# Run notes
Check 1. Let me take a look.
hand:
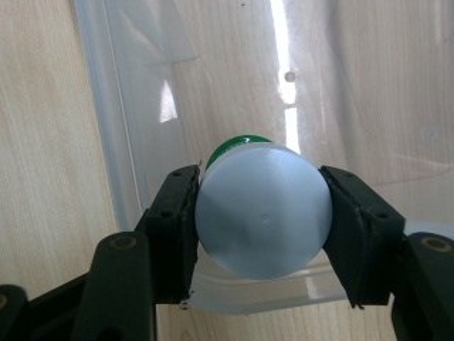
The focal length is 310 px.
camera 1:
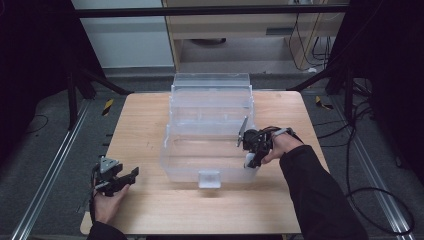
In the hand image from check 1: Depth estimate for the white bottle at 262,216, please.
8.4 cm
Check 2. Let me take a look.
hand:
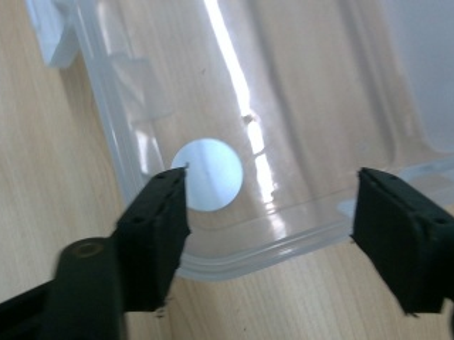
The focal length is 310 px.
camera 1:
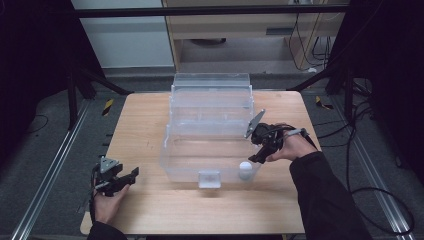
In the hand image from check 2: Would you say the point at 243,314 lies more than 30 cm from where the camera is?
no
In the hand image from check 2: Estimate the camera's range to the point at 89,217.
22.0 cm
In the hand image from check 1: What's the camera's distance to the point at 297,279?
19.7 cm
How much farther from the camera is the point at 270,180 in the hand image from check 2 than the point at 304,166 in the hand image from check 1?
14.5 cm
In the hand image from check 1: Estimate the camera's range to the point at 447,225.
19.2 cm
